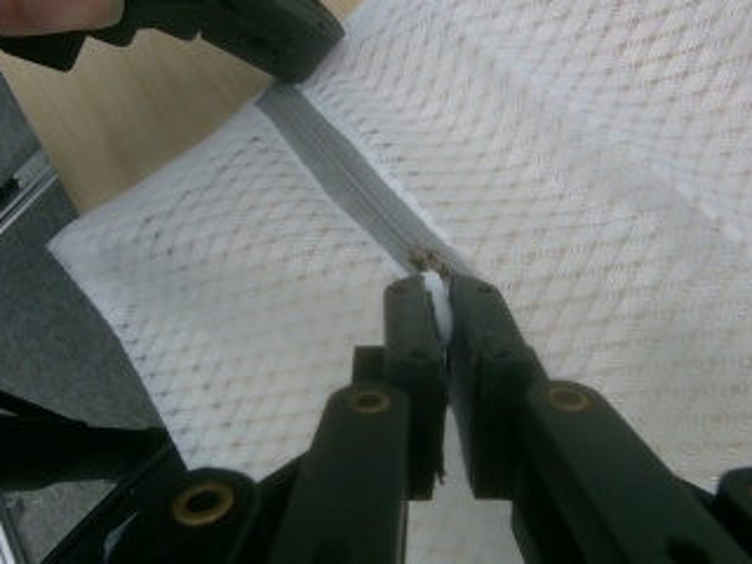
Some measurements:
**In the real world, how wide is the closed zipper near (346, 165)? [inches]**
The span of the closed zipper near (346, 165) from edge to edge is 0.6in.

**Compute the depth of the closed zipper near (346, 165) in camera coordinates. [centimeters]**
In this image, the depth of the closed zipper near (346, 165) is roughly 16.9cm.

